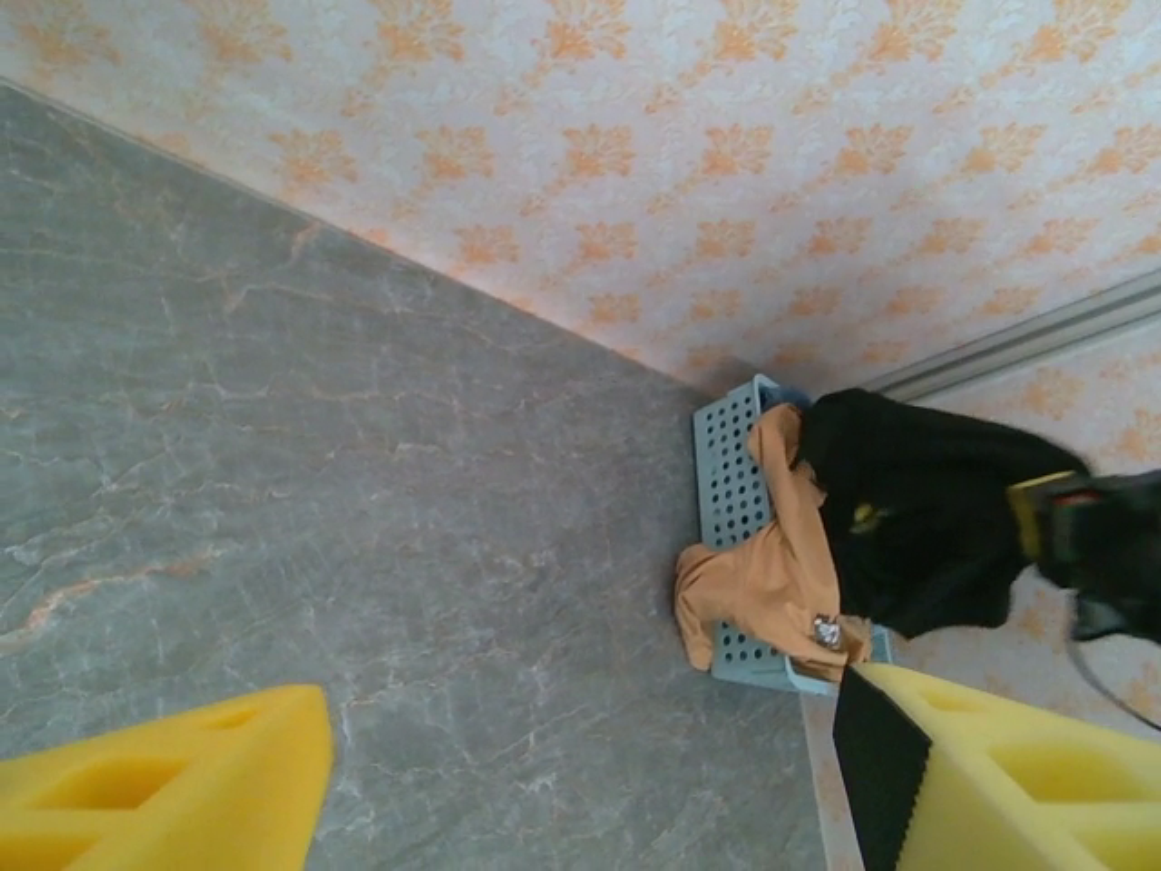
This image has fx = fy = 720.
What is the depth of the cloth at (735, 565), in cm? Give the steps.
True size ≈ 13.4 cm
Endpoints: (676, 584), (824, 537)
Size in the image = √((824 - 676)² + (584 - 537)²) = 155 px
Distance = focal length · true size / size in the image = 720 · 13.4 / 155 = 62.2 cm
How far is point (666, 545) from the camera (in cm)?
65.5
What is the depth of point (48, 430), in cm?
34.5
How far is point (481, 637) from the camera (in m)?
0.482
